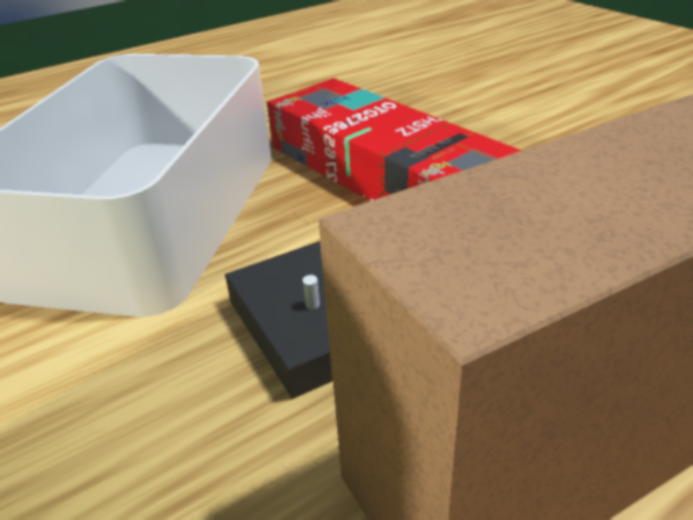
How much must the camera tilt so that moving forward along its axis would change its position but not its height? 37°.
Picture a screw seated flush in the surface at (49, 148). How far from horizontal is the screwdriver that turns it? 0°.
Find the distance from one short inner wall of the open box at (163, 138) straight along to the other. 15.4 centimetres.
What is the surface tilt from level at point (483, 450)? 90°.
